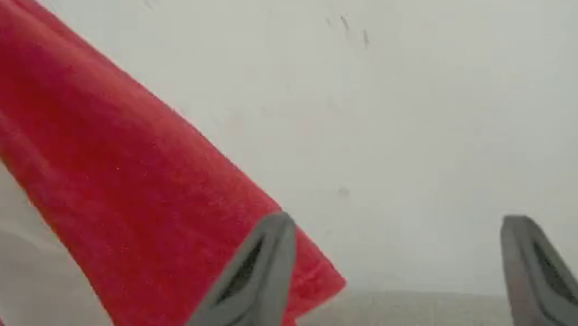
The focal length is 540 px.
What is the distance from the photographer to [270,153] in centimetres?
55.1

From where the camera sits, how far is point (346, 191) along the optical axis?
54.0 centimetres

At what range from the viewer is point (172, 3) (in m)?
0.531

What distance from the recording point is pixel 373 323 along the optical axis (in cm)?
39.1

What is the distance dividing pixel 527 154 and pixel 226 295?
44.5cm

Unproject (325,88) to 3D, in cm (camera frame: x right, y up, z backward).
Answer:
(3.5, 6.9, -51.3)

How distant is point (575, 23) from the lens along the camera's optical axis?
429 millimetres

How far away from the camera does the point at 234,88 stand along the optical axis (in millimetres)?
540

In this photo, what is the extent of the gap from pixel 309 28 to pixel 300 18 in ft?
0.037

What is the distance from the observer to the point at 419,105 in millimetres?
491

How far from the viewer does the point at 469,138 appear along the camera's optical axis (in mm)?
486

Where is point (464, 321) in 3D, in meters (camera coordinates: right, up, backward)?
(0.130, -0.118, -0.383)

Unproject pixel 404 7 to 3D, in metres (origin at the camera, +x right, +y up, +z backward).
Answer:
(0.099, 0.135, -0.469)

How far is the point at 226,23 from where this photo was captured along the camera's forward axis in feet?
1.713
